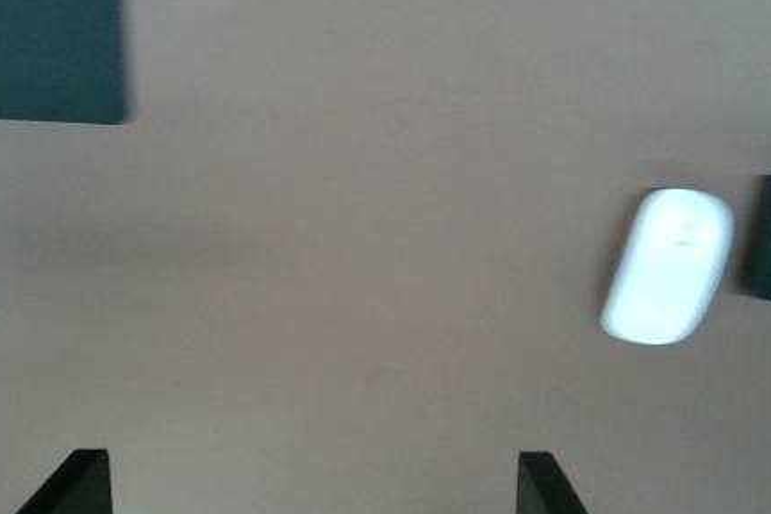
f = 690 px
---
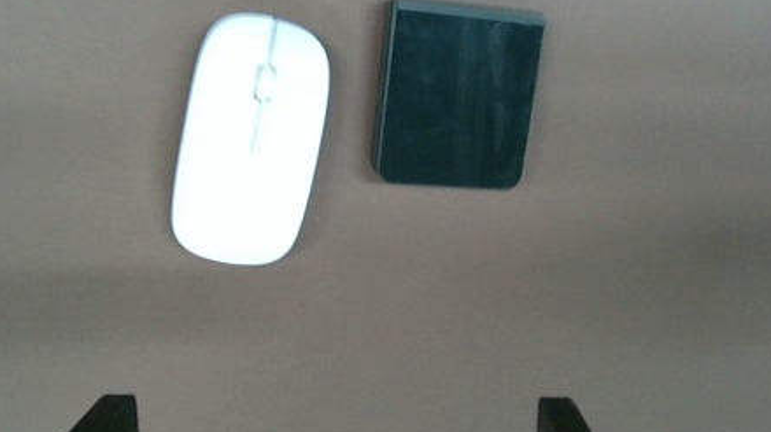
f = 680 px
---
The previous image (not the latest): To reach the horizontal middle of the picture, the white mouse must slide left.
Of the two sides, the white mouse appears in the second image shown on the left.
